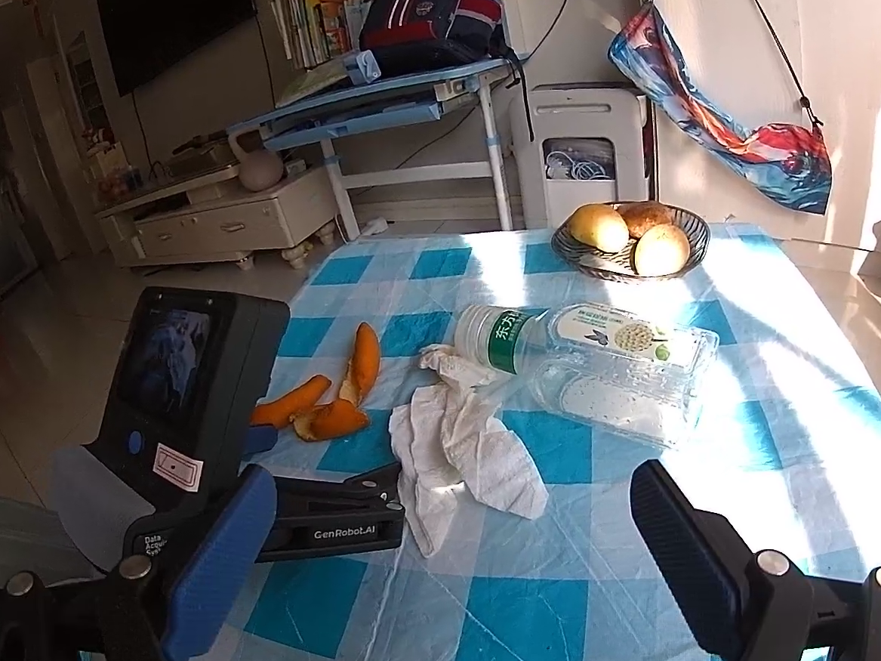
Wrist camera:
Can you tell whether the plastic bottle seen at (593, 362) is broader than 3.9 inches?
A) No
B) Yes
A
